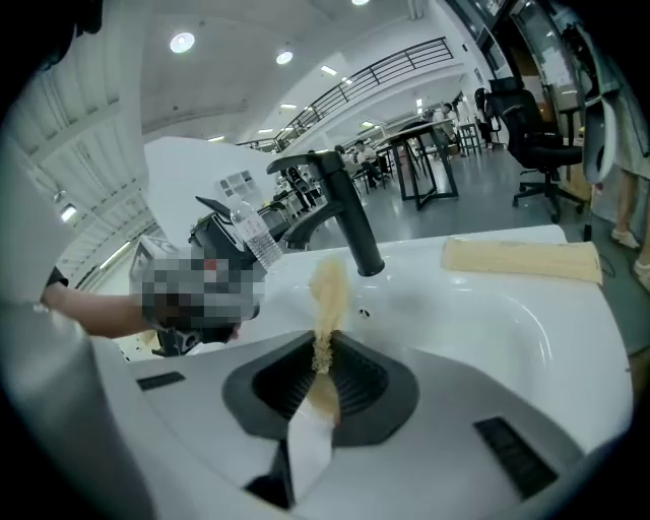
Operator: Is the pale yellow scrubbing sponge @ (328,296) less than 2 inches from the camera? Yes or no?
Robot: No
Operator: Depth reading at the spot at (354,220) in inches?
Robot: 7.6 inches
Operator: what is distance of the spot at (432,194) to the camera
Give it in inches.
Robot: 57.9 inches
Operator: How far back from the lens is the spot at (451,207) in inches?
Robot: 46.3 inches
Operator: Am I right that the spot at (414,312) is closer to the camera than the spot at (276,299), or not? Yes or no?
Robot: Yes
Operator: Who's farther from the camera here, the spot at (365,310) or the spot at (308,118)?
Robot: The spot at (308,118)
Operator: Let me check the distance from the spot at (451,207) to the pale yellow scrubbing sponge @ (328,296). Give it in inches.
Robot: 65.4 inches
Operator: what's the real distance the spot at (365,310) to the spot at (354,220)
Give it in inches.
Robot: 5.0 inches
